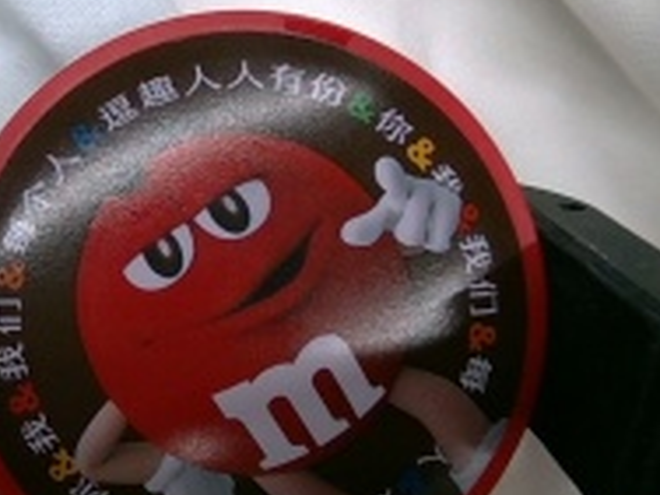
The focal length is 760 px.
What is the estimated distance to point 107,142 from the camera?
0.238 ft

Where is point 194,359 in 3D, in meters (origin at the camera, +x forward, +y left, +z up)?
(0.074, 0.013, -0.011)

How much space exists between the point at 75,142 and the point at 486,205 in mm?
42

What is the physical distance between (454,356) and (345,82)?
29 millimetres

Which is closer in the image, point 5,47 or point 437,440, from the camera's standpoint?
point 437,440

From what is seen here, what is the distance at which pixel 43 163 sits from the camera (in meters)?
0.072

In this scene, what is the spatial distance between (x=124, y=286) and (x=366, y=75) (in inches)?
1.27

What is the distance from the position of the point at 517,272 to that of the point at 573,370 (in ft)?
0.049

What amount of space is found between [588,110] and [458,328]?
0.328ft

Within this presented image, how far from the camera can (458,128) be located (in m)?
0.082

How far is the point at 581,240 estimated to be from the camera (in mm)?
91

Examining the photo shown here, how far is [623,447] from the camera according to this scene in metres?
0.082

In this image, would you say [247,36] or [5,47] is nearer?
[247,36]

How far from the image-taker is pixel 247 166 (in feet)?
0.246

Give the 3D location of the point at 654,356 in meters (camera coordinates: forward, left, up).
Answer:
(0.078, -0.030, -0.010)

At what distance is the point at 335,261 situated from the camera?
7.7cm

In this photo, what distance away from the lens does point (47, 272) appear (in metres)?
0.071

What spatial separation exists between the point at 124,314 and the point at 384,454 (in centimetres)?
2.9

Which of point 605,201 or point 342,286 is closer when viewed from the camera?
point 342,286

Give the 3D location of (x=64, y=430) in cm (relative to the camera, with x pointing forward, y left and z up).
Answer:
(7.1, 2.6, -1.8)

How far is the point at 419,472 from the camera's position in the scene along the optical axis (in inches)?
3.07
